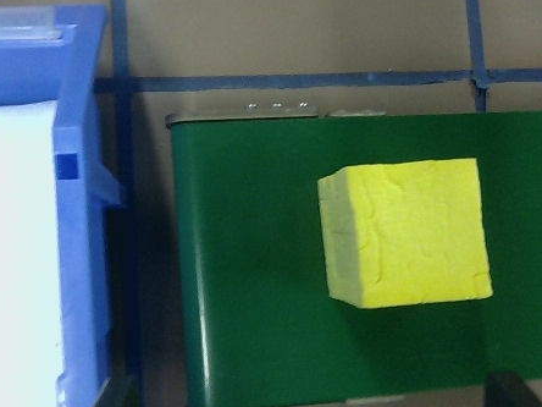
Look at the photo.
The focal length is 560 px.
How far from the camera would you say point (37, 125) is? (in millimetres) 318 millimetres
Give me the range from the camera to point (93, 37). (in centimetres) 28.5 centimetres
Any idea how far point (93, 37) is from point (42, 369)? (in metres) 0.180 metres
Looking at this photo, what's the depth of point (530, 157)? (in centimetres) 31.5 centimetres
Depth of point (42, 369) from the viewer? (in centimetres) 30.9 centimetres
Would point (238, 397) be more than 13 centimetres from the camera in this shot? Yes
